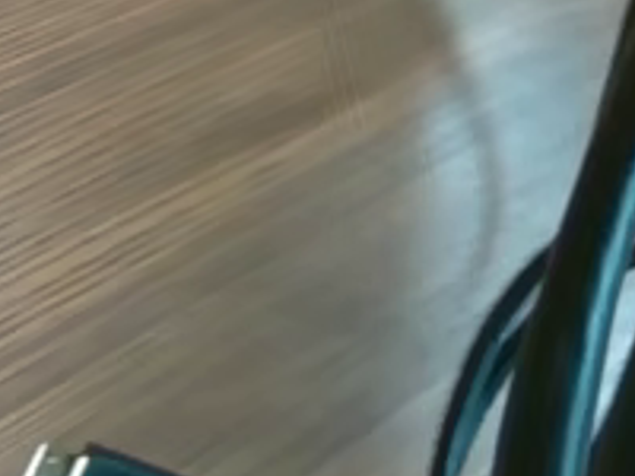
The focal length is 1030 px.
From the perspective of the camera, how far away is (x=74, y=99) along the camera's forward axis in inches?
11.84

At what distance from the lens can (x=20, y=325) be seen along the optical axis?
0.954 feet

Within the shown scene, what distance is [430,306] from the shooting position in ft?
1.120

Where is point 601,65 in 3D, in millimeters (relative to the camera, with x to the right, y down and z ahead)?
(106, -65, 378)

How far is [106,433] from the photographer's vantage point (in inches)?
11.70

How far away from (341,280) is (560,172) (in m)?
0.096

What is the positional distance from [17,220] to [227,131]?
0.209 ft

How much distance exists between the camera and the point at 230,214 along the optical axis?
1.037ft

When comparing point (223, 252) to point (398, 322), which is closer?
point (223, 252)

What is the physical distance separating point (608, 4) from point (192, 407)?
0.213 m

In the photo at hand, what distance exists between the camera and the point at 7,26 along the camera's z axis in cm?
29.5

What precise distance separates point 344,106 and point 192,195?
5.8cm

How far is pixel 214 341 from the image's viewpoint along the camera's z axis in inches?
12.27

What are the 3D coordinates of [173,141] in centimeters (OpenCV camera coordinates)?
(-3.9, -2.7, 31.1)

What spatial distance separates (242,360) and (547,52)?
15.7 cm

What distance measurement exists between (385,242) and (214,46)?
0.079 metres

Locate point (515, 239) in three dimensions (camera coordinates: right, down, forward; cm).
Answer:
(7.0, 0.0, 35.8)

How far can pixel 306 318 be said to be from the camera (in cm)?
32.4

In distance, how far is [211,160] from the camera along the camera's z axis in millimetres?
315
